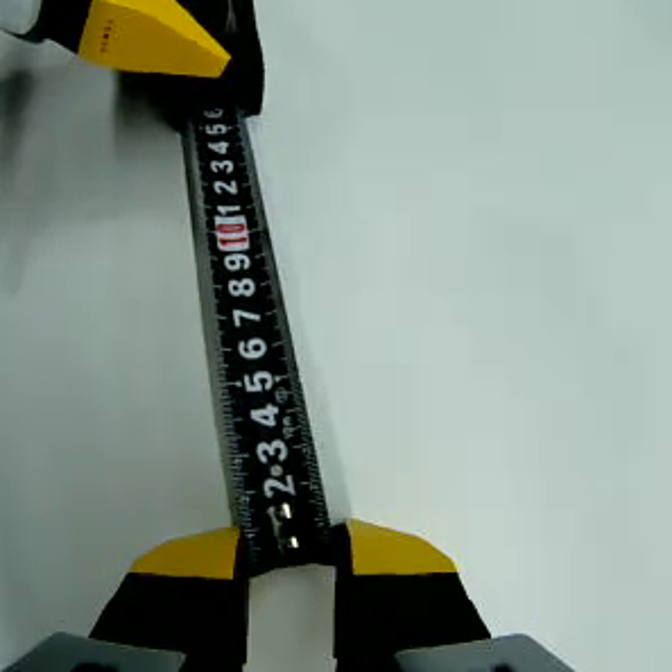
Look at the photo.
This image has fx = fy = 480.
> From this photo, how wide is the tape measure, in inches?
around 0.8 inches
